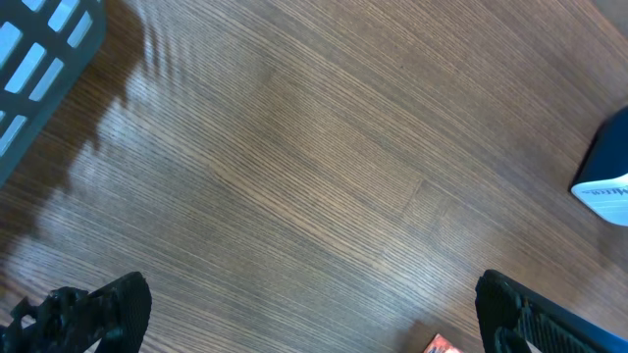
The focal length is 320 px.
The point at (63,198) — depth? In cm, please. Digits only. 22.0
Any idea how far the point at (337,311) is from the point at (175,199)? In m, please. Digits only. 0.161
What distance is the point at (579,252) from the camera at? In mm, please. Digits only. 343
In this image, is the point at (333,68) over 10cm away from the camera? Yes.
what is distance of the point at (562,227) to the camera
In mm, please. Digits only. 338
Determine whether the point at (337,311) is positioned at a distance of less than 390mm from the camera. Yes.
